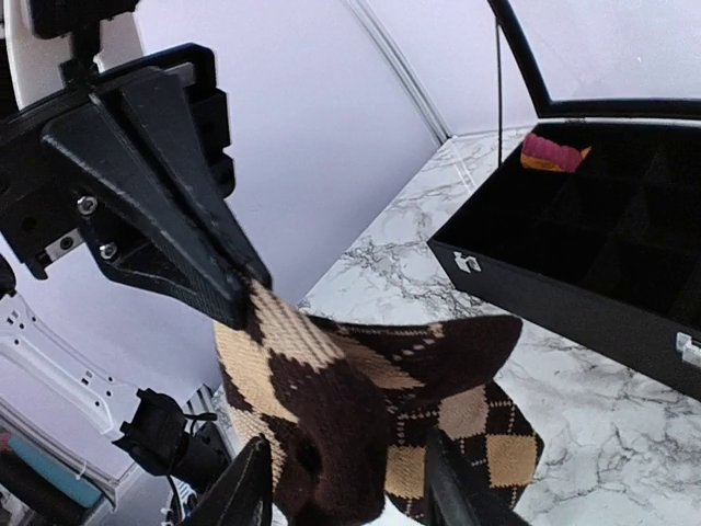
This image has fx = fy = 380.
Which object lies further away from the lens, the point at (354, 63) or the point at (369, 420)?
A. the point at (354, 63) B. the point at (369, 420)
A
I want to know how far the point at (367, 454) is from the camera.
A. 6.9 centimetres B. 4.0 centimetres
A
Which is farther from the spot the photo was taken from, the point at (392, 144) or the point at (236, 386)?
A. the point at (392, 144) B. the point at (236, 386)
A
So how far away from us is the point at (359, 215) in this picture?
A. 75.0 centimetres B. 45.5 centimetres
A
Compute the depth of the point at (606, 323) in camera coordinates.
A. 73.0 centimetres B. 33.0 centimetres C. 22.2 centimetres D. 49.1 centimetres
C
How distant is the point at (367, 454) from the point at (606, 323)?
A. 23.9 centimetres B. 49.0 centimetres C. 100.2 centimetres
A
